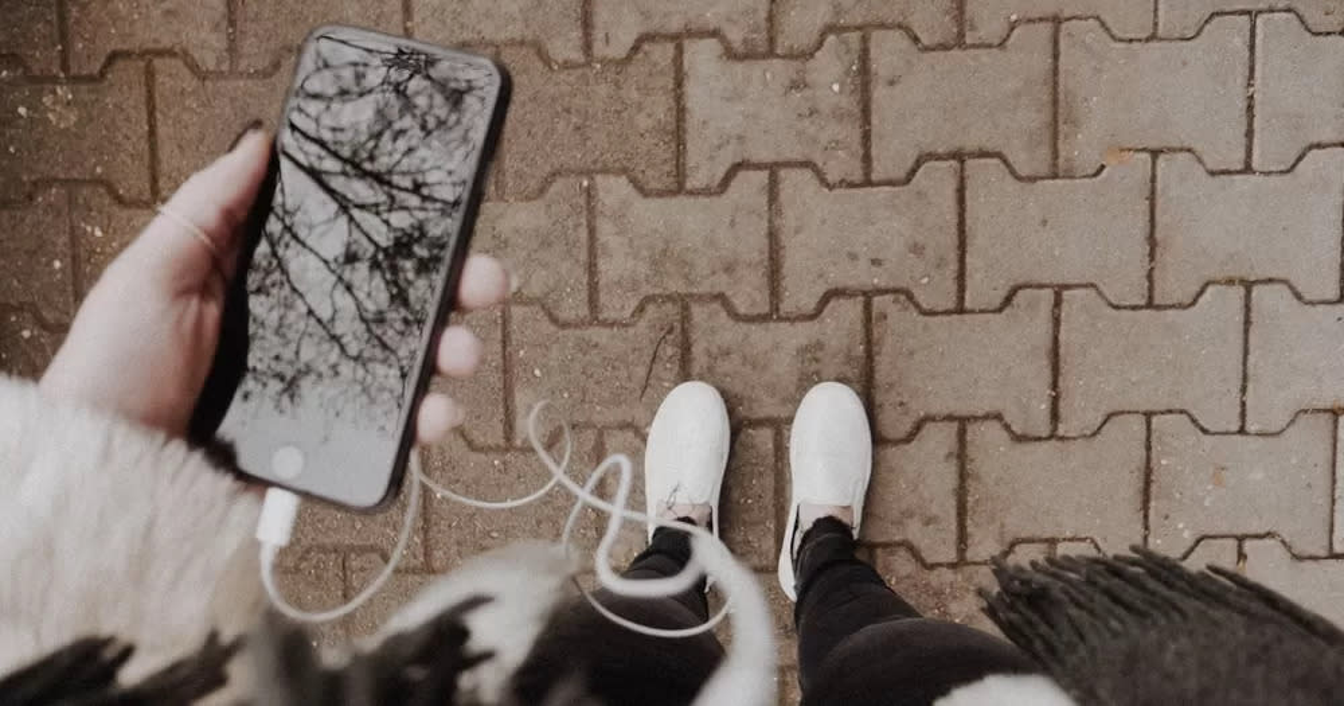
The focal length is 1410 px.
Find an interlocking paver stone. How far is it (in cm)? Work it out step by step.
Pixel: (868, 238)
Edges: (780, 244), (956, 231)
Apparent size = sqrt((956 - 780)^2 + (244 - 231)^2) = 176 px
True size ≈ 19.6 cm
Depth = focal length * true size / apparent size = 1410 * 19.6 / 176 = 157.0 cm
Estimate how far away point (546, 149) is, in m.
1.57
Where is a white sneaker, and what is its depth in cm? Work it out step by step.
Pixel: (825, 460)
Edges: (793, 597), (844, 387)
Apparent size = sqrt((844 - 793)^2 + (597 - 387)^2) = 216 px
True size ≈ 23.8 cm
Depth = focal length * true size / apparent size = 1410 * 23.8 / 216 = 155.4 cm
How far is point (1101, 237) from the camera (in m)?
1.56
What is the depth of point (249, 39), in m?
1.58
